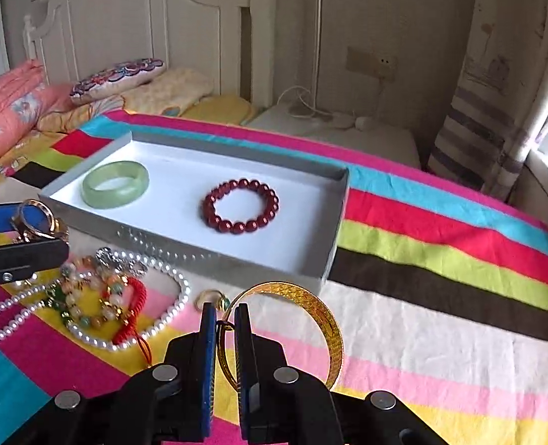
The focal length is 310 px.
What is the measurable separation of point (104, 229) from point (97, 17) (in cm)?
143.6

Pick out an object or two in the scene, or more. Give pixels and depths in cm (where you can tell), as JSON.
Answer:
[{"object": "gold bangle", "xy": [307, 304]}, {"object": "tray", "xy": [328, 257], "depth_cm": 22.0}]

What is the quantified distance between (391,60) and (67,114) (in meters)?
1.152

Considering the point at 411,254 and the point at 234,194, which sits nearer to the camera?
the point at 411,254

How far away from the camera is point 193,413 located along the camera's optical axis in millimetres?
60

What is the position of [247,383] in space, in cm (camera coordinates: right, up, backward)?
(-0.6, -4.1, -7.2)

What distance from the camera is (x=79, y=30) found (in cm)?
111.8

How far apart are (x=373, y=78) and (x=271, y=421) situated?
1117mm

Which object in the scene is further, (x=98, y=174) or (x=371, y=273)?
(x=98, y=174)

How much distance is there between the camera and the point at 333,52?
0.960m

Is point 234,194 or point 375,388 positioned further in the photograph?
point 234,194

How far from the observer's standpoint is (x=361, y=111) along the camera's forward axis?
1047mm

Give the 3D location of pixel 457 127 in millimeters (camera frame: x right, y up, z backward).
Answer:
(484, 246, -679)

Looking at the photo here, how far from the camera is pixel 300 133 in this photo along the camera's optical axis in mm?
861

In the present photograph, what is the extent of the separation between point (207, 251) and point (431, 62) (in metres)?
1.044

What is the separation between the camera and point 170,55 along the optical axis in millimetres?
1096

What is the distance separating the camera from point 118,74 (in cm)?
87.4

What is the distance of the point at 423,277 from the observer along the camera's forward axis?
0.253m
